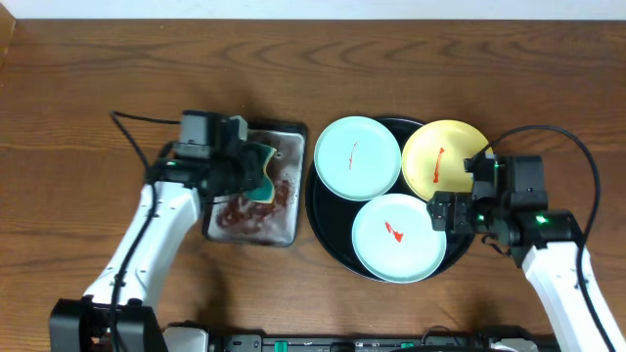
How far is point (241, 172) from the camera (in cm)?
72.7
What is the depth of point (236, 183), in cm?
72.3
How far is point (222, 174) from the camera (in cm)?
68.4
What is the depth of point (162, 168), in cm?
58.2
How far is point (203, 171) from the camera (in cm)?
58.3
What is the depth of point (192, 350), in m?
0.636
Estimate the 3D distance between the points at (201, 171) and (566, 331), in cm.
46.2
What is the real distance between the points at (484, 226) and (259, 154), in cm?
37.2
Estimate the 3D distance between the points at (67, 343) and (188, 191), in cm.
20.7
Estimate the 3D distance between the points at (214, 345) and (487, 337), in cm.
42.3
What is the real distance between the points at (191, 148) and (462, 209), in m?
0.430
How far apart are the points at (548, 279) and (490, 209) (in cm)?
17.7
